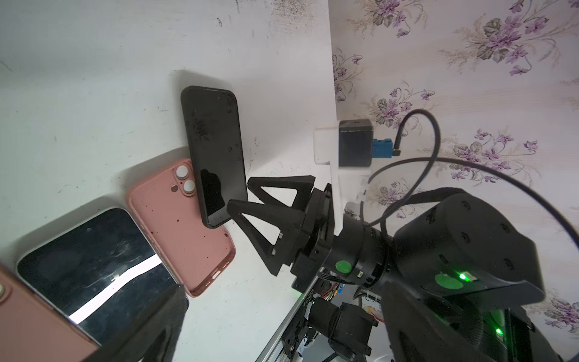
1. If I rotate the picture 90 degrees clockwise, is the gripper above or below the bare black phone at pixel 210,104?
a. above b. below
b.
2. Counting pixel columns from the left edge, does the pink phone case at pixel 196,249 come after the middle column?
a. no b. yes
a.
